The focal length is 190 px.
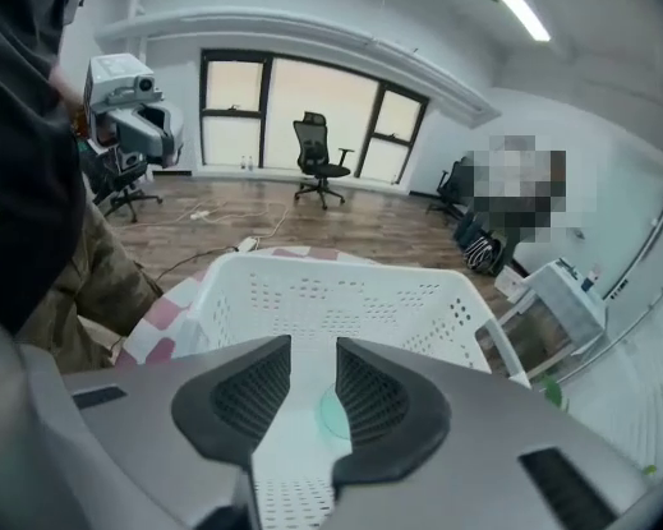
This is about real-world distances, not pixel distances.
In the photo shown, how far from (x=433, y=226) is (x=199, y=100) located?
390.4 centimetres

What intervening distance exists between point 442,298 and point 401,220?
257.1 centimetres

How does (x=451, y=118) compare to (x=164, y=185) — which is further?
(x=451, y=118)

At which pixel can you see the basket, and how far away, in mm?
[346, 294], 261 mm

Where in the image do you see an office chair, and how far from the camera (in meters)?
(317, 153), 2.285 meters

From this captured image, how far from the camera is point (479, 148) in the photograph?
270.2 centimetres

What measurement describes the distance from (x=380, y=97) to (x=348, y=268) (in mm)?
3498

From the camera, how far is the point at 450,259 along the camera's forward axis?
2.16 metres

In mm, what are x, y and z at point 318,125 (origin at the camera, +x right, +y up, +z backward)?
(-145, 1870, -2202)

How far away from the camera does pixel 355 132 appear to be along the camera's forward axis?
9.031 feet

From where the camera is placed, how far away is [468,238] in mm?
2295

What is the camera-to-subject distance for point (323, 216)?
2215 millimetres

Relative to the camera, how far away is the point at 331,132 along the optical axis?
105.07 inches

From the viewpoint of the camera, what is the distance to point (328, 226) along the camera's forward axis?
208.6 cm

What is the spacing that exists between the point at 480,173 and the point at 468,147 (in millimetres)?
707

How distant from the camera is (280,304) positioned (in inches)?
10.15

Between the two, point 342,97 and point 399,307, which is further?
point 342,97

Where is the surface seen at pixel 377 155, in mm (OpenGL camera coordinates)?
(861, 1960, -3116)

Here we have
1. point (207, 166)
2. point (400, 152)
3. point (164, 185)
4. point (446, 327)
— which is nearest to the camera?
point (446, 327)

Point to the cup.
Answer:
(331, 413)
